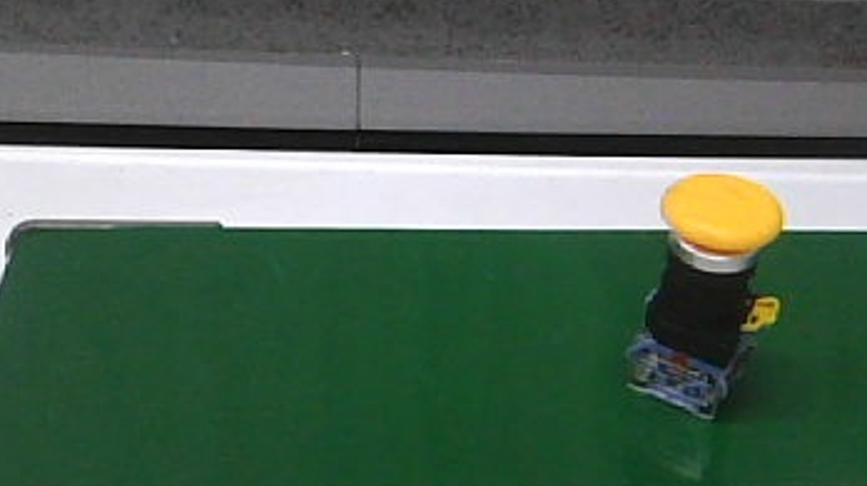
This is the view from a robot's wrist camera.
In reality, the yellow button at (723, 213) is 3.8 centimetres wide.
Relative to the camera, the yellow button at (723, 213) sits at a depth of 38.3 centimetres.
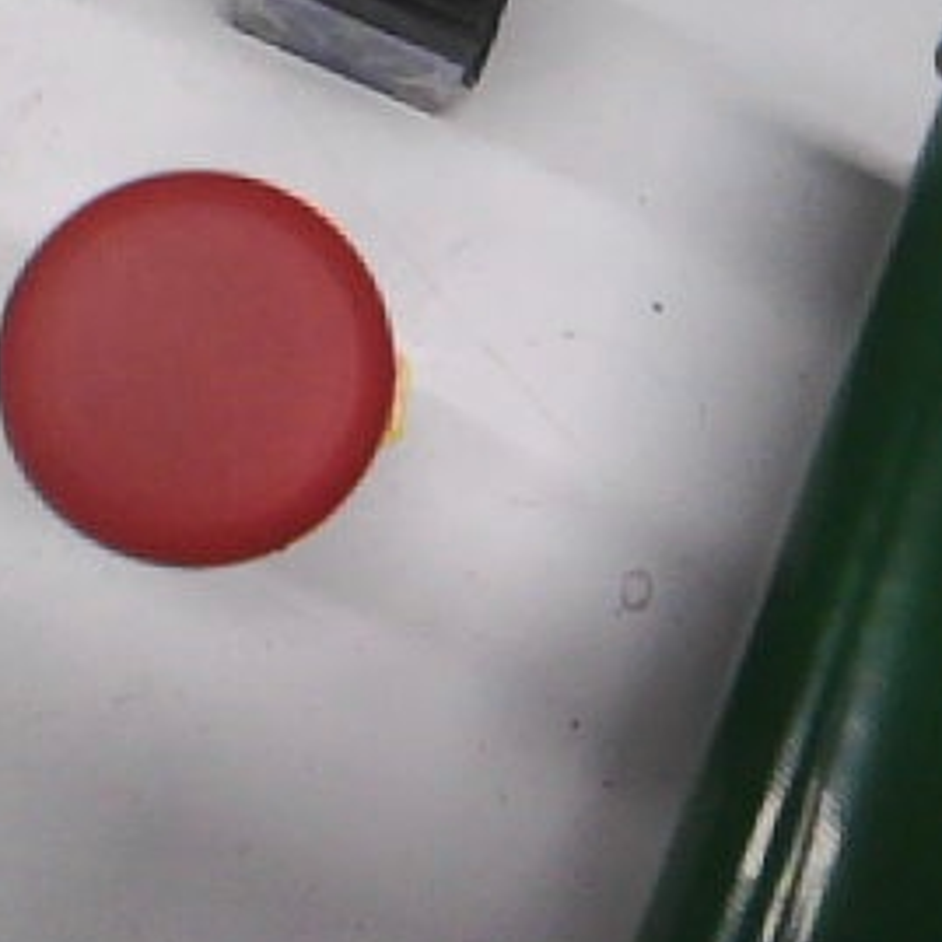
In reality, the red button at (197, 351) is 3.8 centimetres wide.
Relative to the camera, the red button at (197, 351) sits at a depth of 16.5 centimetres.
